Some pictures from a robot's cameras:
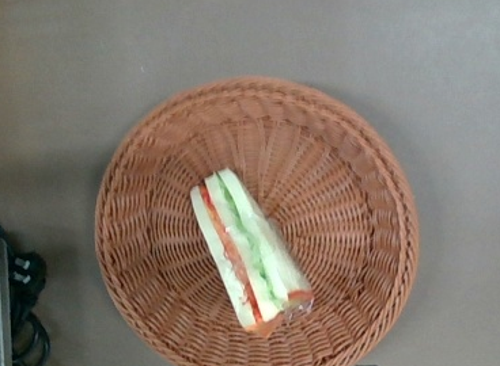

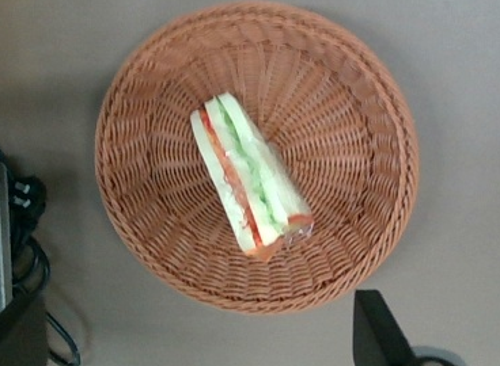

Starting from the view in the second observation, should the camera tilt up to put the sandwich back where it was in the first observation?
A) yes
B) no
A
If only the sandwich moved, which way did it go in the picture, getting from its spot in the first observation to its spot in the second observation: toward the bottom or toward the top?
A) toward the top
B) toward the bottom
A
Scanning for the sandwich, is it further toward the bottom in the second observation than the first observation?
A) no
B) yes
A
